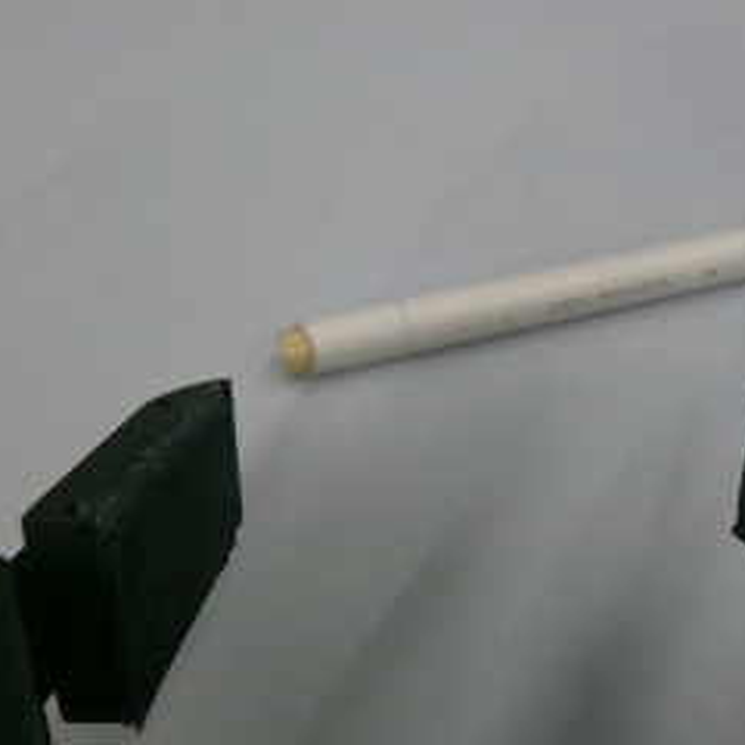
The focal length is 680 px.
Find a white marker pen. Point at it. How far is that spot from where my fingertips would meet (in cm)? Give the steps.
Where the fingertips would meet: pixel (489, 417), depth ≈ 11.4 cm
White marker pen: pixel (588, 287), depth ≈ 15.3 cm
Ahead = object depth - fingertip depth = 15.3 - 11.4 = 3.9 cm
Right of the fingertips ≈ 2.6 cm
Down from the fingertips ≈ -2.7 cm
Straight-line distance = √(ahead² + right² + down²) = √(3.9² + 2.6² + (-2.7)²) = 5.4 cm
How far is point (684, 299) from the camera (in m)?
0.16
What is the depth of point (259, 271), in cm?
17.5
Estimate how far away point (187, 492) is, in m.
0.08
